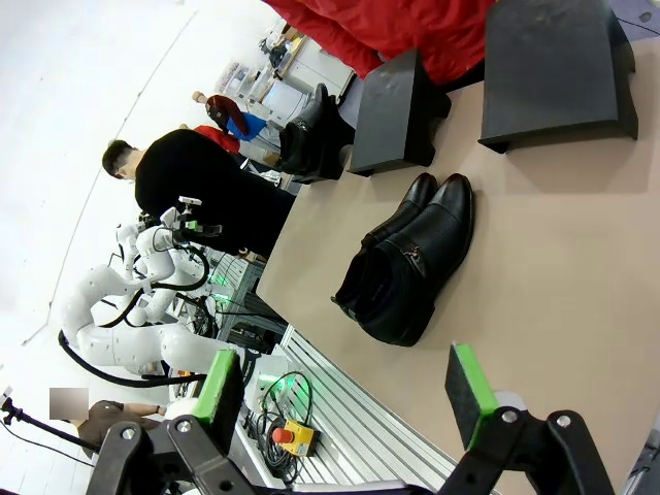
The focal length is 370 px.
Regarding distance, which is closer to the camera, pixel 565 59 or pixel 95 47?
pixel 565 59

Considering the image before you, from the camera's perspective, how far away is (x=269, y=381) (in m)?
1.059

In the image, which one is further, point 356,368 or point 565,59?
point 356,368

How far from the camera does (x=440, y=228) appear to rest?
0.501 metres

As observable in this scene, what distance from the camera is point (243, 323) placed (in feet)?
7.341

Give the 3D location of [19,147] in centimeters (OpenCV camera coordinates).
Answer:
(-438.6, -149.7, 377.0)

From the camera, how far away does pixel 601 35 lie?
28.9cm

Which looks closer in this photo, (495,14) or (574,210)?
(574,210)

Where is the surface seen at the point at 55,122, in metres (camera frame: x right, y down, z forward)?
(-3.889, -1.865, 4.008)

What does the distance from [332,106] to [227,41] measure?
16.922 feet

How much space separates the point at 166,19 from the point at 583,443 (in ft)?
20.414

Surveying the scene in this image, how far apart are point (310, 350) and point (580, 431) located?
101.7 centimetres

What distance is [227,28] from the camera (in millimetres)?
4933

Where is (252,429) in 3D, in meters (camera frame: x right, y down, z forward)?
(-0.258, 0.574, 1.115)

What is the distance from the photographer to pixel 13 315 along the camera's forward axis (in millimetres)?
3851

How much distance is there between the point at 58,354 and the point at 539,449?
5.440 meters

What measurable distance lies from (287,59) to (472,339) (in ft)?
16.285

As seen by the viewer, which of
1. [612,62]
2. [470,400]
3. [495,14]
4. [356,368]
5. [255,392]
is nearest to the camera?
[470,400]

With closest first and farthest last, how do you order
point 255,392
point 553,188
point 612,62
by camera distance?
point 612,62, point 553,188, point 255,392

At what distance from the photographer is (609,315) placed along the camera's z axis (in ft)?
0.949

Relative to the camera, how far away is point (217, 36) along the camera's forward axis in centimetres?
489.2

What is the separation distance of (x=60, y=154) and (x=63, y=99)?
2.631 ft

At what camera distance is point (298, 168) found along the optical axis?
1.028m
